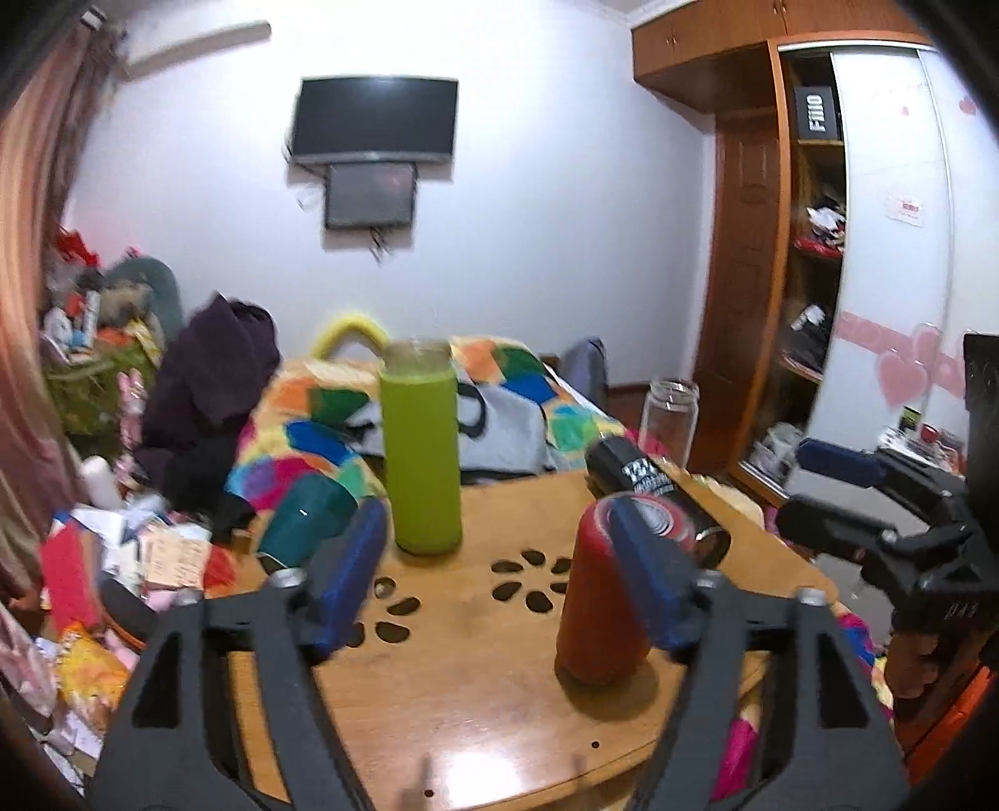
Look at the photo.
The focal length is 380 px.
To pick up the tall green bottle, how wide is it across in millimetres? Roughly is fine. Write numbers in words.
sixty millimetres
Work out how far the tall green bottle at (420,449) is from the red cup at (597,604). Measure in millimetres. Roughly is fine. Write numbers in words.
one hundred seventy-eight millimetres
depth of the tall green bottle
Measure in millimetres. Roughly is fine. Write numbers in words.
two hundred ninety-one millimetres
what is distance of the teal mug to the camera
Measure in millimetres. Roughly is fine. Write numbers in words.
two hundred seventy millimetres
